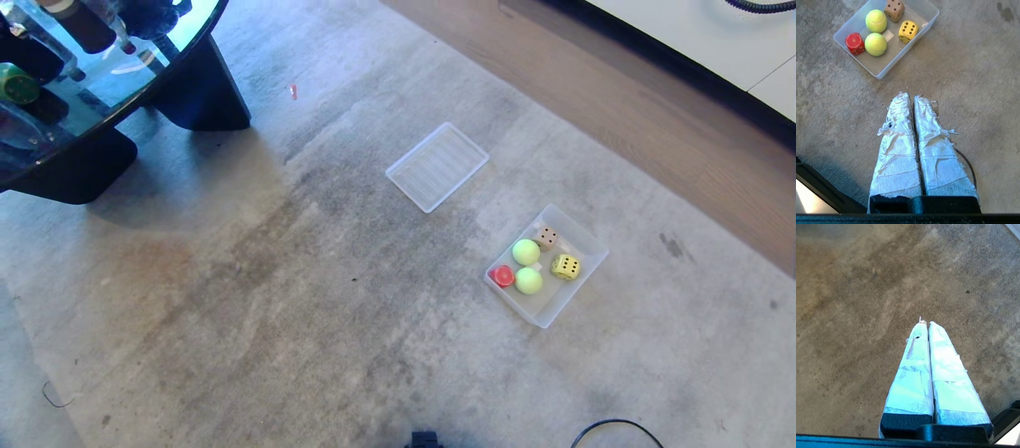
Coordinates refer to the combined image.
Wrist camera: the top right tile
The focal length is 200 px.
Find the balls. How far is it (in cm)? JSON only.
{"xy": [876, 21], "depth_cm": 59.0}
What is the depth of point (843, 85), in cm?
63.6
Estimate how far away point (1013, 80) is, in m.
0.618
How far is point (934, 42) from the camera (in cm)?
63.7
